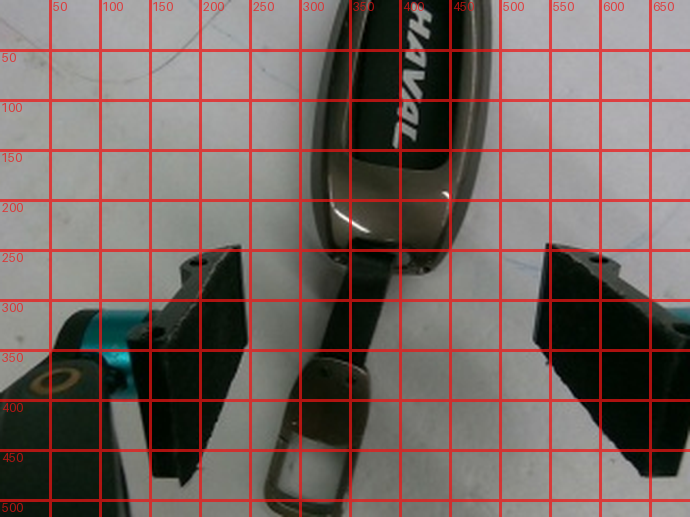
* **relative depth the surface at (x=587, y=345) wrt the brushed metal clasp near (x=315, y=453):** -4.1 centimeters.
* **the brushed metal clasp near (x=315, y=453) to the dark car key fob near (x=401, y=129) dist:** 8.4 centimeters.
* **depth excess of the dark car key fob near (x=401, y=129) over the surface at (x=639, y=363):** 3.9 centimeters.
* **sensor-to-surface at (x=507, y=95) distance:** 12.6 centimeters.
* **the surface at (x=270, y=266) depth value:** 12.5 centimeters.
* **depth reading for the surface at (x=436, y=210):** 10.8 centimeters.
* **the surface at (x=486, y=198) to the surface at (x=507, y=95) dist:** 2.9 centimeters.
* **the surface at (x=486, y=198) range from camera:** 12.4 centimeters.
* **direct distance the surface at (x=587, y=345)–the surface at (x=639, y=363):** 1.2 centimeters.
